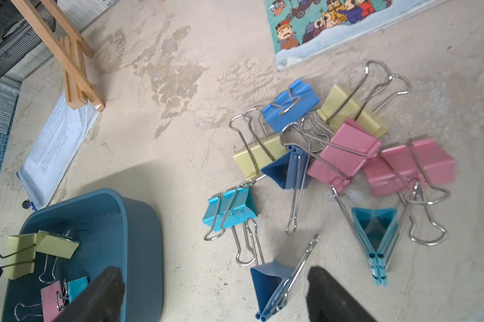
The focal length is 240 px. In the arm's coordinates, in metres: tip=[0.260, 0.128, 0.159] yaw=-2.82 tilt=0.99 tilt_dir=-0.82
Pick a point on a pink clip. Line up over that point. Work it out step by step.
Pink clip: at (358, 147)
Spot straight below the gripper: (305, 268)
Offset right in the image ≈ 0.058 m
Offset up in the image ≈ 0.083 m
Image right, in the arm's axes = (cos(yaw), sin(yaw)) = (cos(-2.82), sin(-2.82)) = (-0.949, -0.316)
Image up, in the arm's axes = (-sin(yaw), cos(yaw)) = (0.316, -0.949)
Move = offset right · image right + offset up · image up = 0.058 · (-0.949, -0.316) + 0.083 · (0.316, -0.949) = (-0.029, -0.097) m
New position = tip + move = (0.260, 0.128) + (-0.029, -0.097) = (0.231, 0.031) m
Distance to move = √((-0.029)² + (-0.097)²) = 0.101 m
Lined up before moving (within 0.02 m)? 0.101 ≥ 0.02, so no
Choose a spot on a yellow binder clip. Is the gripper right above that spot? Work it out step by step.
Yellow binder clip: at (341, 105)
Spot straight below the gripper: (305, 268)
Offset right in the image ≈ 0.053 m
Offset up in the image ≈ 0.121 m
Image right, in the arm's axes = (cos(yaw), sin(yaw)) = (cos(-2.82), sin(-2.82)) = (-0.949, -0.316)
Image up, in the arm's axes = (-sin(yaw), cos(yaw)) = (0.316, -0.949)
Move = offset right · image right + offset up · image up = 0.053 · (-0.949, -0.316) + 0.121 · (0.316, -0.949) = (-0.012, -0.132) m
New position = tip + move = (0.260, 0.128) + (-0.012, -0.132) = (0.248, -0.004) m
Distance to move = √((-0.012)² + (-0.132)²) = 0.133 m
Lined up (within 0.02 m)? 0.133 ≥ 0.02, so no
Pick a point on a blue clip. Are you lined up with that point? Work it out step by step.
Blue clip: at (298, 99)
Spot straight below the gripper: (305, 268)
Offset right in the image ≈ 0.024 m, after correcting for the viewing angle (in raw pixels, the point is left of the landing spot)
Offset up in the image ≈ 0.122 m
Image right, in the arm's axes = (cos(yaw), sin(yaw)) = (cos(-2.82), sin(-2.82)) = (-0.949, -0.316)
Image up, in the arm's axes = (-sin(yaw), cos(yaw)) = (0.316, -0.949)
Move = offset right · image right + offset up · image up = 0.024 · (-0.949, -0.316) + 0.122 · (0.316, -0.949) = (0.016, -0.123) m
New position = tip + move = (0.260, 0.128) + (0.016, -0.123) = (0.276, 0.005) m
Distance to move = √(0.016² + (-0.123)²) = 0.124 m
Lined up (within 0.02 m)? 0.124 ≥ 0.02, so no
